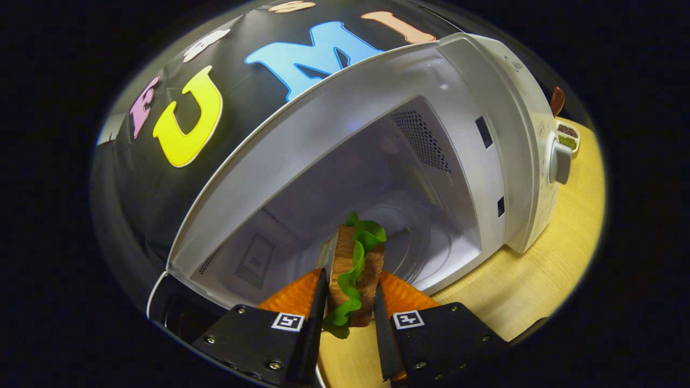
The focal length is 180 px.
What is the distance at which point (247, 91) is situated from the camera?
300 mm

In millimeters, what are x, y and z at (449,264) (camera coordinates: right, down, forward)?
(109, 80, 146)

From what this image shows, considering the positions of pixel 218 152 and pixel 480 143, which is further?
pixel 218 152

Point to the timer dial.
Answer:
(560,162)

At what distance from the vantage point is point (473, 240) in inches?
5.37

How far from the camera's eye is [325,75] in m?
0.32

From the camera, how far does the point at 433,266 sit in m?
0.16

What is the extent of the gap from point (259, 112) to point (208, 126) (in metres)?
0.15

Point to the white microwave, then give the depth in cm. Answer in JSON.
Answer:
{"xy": [475, 107], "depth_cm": 6.7}

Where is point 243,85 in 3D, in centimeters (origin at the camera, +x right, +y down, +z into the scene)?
(-26.3, -32.6, 29.0)

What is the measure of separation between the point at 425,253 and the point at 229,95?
21.86 inches

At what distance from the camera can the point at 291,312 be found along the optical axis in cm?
6.9

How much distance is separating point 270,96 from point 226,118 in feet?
0.43

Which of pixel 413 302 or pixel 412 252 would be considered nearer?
pixel 413 302

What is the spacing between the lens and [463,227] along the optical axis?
0.14 meters

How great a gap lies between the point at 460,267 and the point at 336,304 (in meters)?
0.13

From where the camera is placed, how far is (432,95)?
6.5 cm

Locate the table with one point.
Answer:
(539, 269)

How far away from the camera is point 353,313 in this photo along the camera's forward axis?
0.318 ft

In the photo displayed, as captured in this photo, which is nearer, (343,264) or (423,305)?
(423,305)
